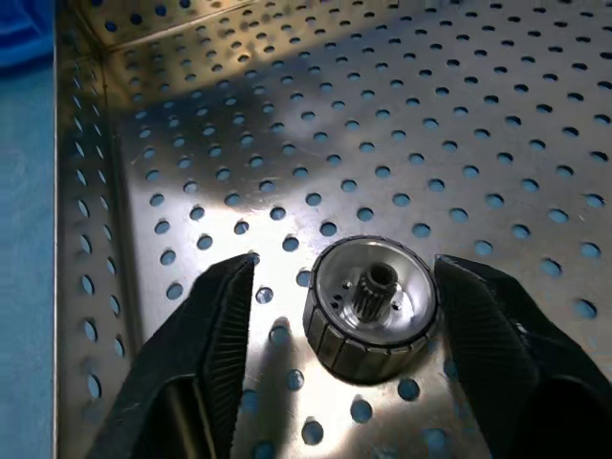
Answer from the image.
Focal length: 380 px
What distance separates the spot at (418, 143) from the spot at (247, 34) in centimeters?
Answer:
11.9 cm
How much distance lies between the spot at (229, 134) and the spot at (586, 163), point to point in centimeters?
Answer:
14.3 cm
Please tell me the depth of the spot at (418, 143) as seen from the camera. I need it in centimeters.
Answer:
15.2 cm
Is the spot at (394, 435) farther from the camera than the spot at (216, 216), or is it the other way around?
Answer:
the spot at (216, 216)
